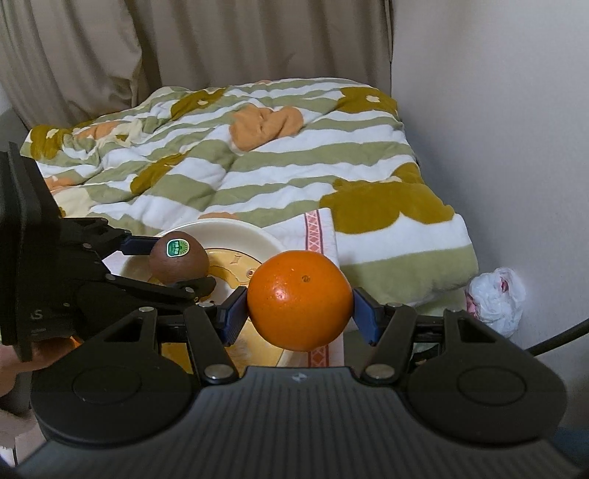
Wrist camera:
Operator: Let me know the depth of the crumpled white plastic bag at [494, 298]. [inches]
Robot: It's 18.2 in away.
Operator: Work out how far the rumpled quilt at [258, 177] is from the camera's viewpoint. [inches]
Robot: Somewhere near 25.8 in.
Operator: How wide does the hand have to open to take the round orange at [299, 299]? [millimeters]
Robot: Looks like 50 mm.
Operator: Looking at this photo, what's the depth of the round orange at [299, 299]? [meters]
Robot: 0.117 m from the camera.
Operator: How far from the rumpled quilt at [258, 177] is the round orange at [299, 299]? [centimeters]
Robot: About 56.8 cm, straight-line.
